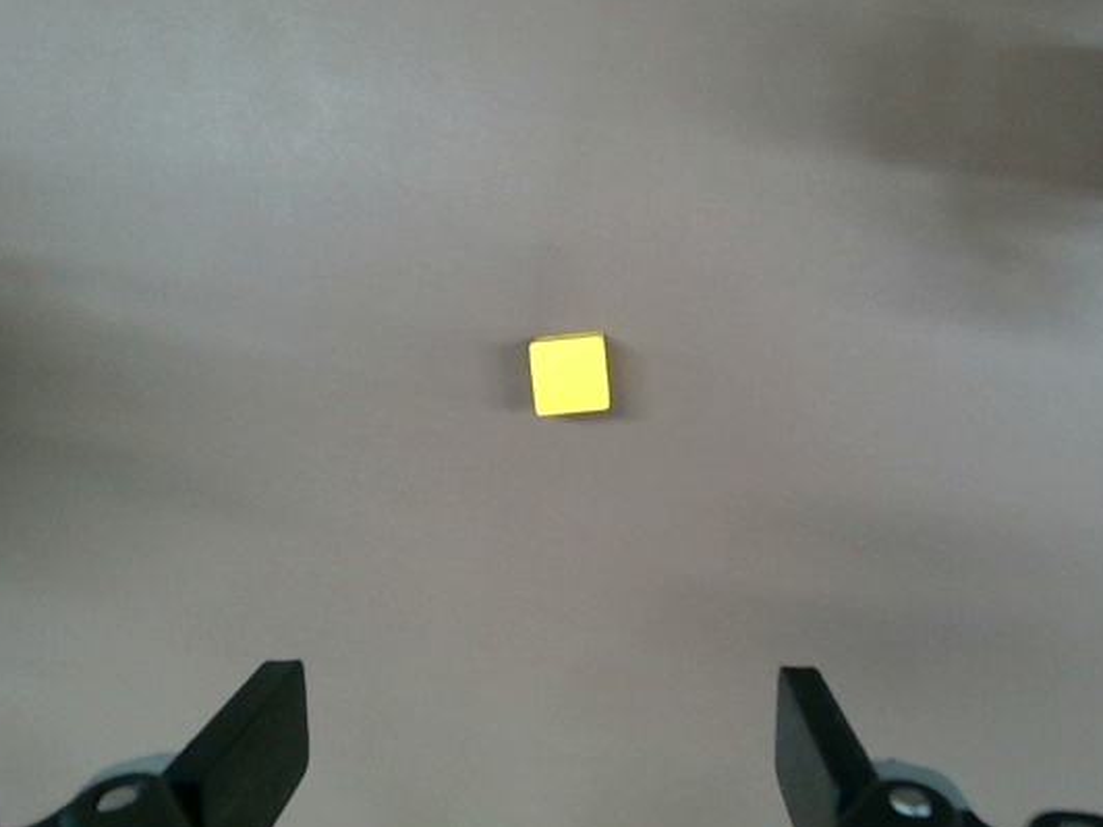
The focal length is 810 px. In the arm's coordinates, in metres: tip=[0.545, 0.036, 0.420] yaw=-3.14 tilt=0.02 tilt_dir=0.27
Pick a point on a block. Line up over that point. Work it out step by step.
Block: at (571, 382)
Going straight down, the gripper lands at: (595, 405)
Offset right in the picture ≈ -0.015 m
Offset up in the picture ≈ 0.022 m
Picture right, in the arm's axes = (cos(yaw), sin(yaw)) = (cos(-3.14), sin(-3.14)) = (-1.000, -0.002)
Picture up, in the arm's axes = (-sin(yaw), cos(yaw)) = (0.002, -1.000)
Move = offset right × picture right + offset up × picture up = -0.015 × (-1.000, -0.002) + 0.022 × (0.002, -1.000) = (0.015, -0.022) m
Goal = tip + move = (0.545, 0.036) + (0.015, -0.022) = (0.560, 0.014) m
Length of the move = √(0.015² + (-0.022)²) = 0.027 m
Lined up before the move (within 0.02 m)? 0.027 ≥ 0.02, so no
